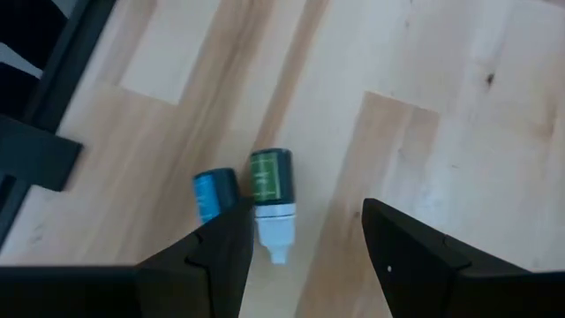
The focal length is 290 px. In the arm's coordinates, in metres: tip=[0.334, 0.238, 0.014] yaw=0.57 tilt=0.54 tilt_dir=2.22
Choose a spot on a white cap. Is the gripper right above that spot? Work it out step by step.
White cap: pixel (276, 229)
Going straight down, the gripper lands at: (308, 210)
Offset right in the image ~ -0.014 m
Offset up in the image ~ -0.007 m
Image right, in the arm's axes = (cos(yaw), sin(yaw)) = (cos(0.57), sin(0.57)) = (0.842, 0.540)
Image up, in the arm's axes = (-sin(yaw), cos(yaw)) = (-0.540, 0.842)
Move = offset right * image right + offset up * image up = -0.014 * (0.842, 0.540) + (-0.007) * (-0.540, 0.842) = (-0.008, -0.013) m
New position = tip + move = (0.334, 0.238) + (-0.008, -0.013) = (0.326, 0.225) m
Distance to move = sqrt((-0.008)**2 + (-0.013)**2) = 0.015 m
Lined up (within 0.02 m)? 0.015 < 0.02, so yes
